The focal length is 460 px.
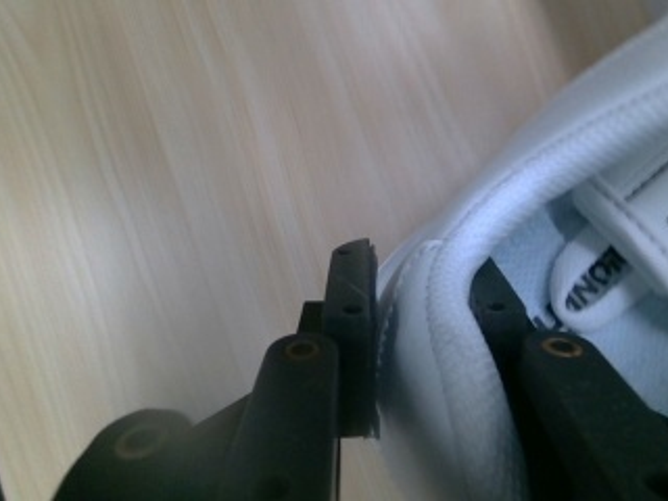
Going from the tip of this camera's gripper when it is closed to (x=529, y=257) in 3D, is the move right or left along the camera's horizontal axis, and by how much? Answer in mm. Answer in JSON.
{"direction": "right", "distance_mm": 52}

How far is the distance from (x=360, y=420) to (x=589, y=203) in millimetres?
92

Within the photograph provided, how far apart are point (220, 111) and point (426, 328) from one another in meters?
0.152

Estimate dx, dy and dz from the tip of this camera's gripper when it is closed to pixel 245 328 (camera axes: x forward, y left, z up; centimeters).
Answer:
(8.1, 5.4, -2.6)

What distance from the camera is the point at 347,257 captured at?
105 mm

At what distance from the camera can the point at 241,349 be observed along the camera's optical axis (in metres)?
0.192

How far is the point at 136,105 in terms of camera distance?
0.658 ft

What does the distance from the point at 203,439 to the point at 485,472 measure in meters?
0.040

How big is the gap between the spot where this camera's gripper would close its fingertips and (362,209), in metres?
0.082

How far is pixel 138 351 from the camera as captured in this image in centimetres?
19.6

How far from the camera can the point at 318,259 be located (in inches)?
7.50

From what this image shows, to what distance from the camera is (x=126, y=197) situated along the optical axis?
19.9 centimetres

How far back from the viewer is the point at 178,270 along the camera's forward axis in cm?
19.6

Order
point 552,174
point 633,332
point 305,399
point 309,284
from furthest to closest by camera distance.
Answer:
point 309,284, point 633,332, point 552,174, point 305,399

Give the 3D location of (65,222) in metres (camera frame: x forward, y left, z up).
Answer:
(0.201, 0.114, 0.012)

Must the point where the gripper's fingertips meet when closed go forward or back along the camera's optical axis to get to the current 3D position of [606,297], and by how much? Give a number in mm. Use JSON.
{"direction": "forward", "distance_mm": 34}

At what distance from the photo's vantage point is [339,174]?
191 millimetres

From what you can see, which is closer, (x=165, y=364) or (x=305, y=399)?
(x=305, y=399)

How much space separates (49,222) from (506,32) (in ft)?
0.694

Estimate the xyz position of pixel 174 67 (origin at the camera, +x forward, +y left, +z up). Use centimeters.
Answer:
(20.0, 6.8, 7.9)

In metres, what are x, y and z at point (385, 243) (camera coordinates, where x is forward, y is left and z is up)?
(0.188, -0.022, 0.003)

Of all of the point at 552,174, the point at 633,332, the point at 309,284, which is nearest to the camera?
the point at 552,174

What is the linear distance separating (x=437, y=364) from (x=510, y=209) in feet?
0.117

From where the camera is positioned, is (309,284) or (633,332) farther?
(309,284)

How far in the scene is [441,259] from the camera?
8.7cm

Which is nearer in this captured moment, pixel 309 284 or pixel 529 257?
pixel 529 257

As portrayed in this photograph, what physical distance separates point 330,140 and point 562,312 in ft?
0.369
